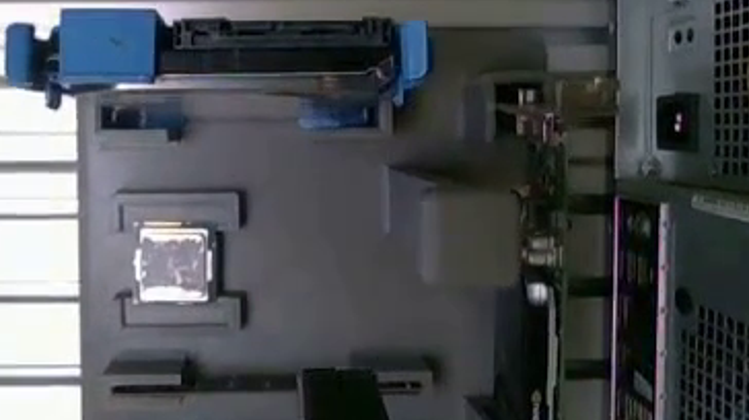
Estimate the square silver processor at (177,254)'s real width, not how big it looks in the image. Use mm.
About 35 mm.

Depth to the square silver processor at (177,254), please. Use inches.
About 14.2 in.

